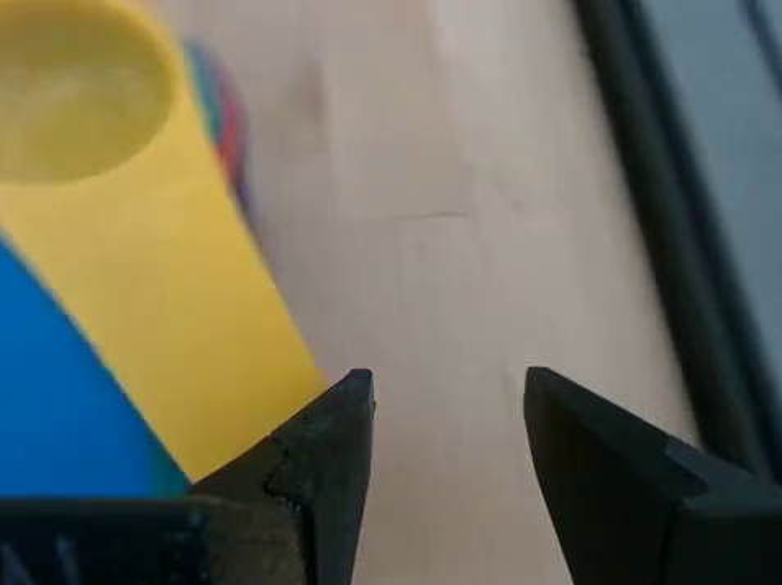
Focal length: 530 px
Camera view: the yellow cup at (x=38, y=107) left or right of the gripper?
Left.

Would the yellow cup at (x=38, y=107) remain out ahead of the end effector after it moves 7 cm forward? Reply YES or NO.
NO.

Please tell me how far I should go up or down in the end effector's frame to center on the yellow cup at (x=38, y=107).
Up: 5.4 cm.

